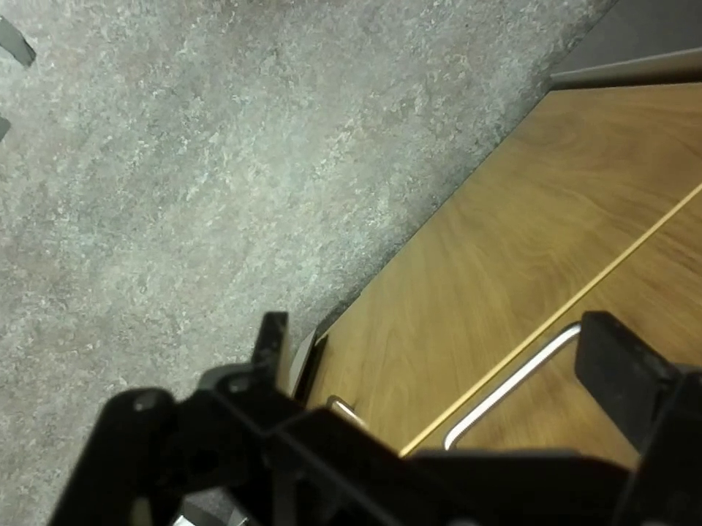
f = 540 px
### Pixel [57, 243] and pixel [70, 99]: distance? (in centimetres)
~30.5 cm

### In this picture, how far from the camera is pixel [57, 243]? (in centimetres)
~112.2 cm

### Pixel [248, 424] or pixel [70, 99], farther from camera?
pixel [70, 99]

